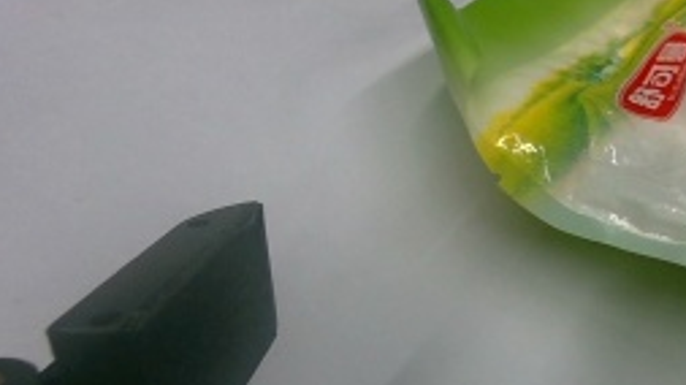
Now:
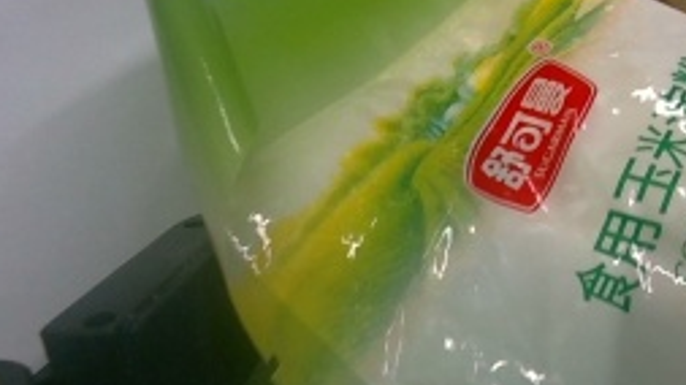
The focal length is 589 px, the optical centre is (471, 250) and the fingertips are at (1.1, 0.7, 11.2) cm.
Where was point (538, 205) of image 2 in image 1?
[669, 116]
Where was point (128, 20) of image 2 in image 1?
[410, 35]
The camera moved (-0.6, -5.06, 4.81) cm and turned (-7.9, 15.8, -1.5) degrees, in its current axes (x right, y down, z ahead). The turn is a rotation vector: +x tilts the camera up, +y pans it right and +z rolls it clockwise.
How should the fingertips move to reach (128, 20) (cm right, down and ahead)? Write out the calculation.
Match in image 1: (410, 35)
Lens distortion: small
Without the rotation = (410, 35) rotated by (7.9, -15.8, 1.5) degrees = (234, -87)
Shift in y = -87 - 20 = -107 px
Pixels from centre = -87 - 250 = -337 px
Depth = (focal length * move down - pixels from centre * move ahead) / shift = (589 * (-5.06) - (-337) * 4.81) / (-107) = (-2980.34 - (-1620.97)) / (-107) = -1359.37 / (-107) = 12.7 cm
Right of the camera = (x - centre x) * depth / focal length = (128 - 471) * 12.7 / 589 = -7.4 cm
Down from the camera = (y - centre y) * depth / focal length = (20 - 250) * 12.7 / 589 = -5.0 cm
Offset = (right, down, depth) - fingertips = (-7.4, -5.0, 12.7) - (1.1, 0.7, 11.2) = (-8.5, -5.7, 1.5) cm
Between the fingers? no
